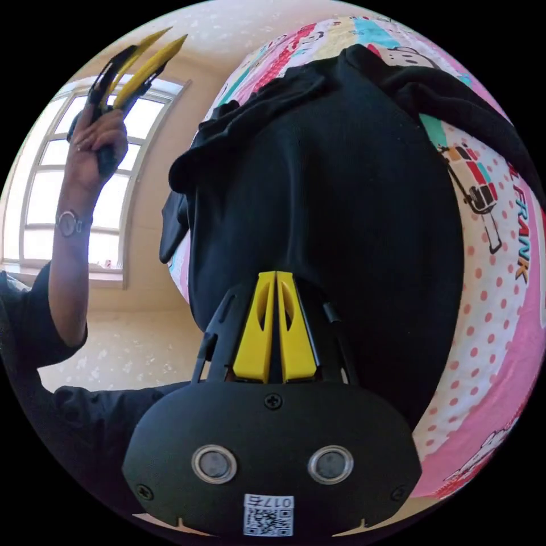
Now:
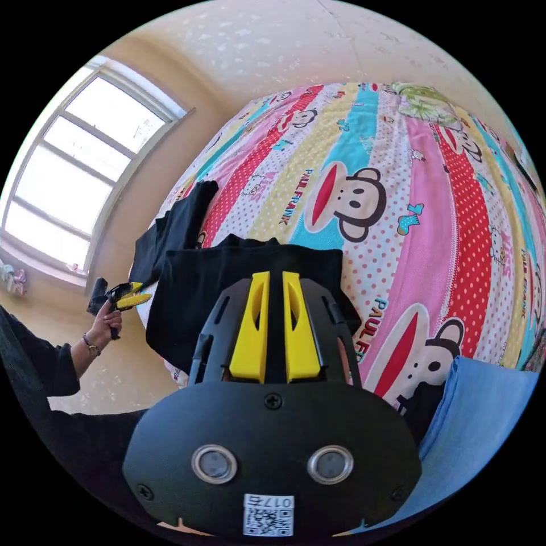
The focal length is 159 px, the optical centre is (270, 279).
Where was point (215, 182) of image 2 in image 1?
[233, 102]
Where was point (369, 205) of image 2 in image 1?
out of view
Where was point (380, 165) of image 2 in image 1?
out of view
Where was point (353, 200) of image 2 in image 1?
out of view
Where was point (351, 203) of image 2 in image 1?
out of view
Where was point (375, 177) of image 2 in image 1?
out of view
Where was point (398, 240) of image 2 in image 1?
out of view
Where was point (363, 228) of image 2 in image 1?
out of view
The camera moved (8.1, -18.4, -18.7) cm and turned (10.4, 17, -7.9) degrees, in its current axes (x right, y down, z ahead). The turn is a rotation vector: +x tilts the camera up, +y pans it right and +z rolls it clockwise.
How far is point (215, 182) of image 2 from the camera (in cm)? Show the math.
Match in image 1: (233, 102)
Lens distortion: too large to triangulate
Depth by eye ≈ 62.9 cm
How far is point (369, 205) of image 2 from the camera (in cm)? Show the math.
Match in image 1: out of view, so can't triangulate
Depth by eye ≈ 32.5 cm
